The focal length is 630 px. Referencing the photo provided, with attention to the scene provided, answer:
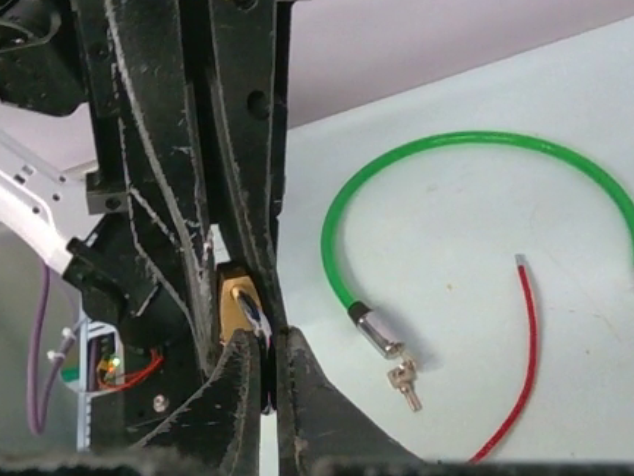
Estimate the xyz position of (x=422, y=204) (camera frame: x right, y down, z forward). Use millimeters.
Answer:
(104, -33, 644)

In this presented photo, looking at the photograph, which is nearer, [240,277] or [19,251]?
[240,277]

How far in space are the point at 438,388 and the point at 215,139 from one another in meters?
0.367

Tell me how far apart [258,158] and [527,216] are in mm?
463

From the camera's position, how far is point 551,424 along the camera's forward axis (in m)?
0.469

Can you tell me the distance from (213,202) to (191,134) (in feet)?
0.073

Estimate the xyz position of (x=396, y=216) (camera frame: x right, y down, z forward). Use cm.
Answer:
(7.7, -2.1, 63.9)

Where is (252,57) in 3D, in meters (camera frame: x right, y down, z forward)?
(-0.020, -0.055, 0.196)

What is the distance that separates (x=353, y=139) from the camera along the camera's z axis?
0.733 m

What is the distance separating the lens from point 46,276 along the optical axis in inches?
26.11

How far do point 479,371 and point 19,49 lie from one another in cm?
39.8

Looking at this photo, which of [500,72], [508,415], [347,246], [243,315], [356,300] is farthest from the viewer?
[500,72]

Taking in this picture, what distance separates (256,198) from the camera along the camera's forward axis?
7.65 inches

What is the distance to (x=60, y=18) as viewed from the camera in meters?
0.289

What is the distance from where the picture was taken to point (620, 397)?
0.473 m

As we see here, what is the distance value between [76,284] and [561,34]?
695mm

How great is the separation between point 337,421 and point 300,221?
57.5 cm

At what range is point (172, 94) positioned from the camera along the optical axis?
190 mm

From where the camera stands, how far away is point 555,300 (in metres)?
0.539

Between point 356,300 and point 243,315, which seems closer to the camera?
point 243,315

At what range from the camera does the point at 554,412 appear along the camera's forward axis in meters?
0.474

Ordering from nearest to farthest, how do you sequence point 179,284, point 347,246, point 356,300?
point 179,284, point 356,300, point 347,246

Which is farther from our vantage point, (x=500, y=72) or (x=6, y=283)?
(x=500, y=72)
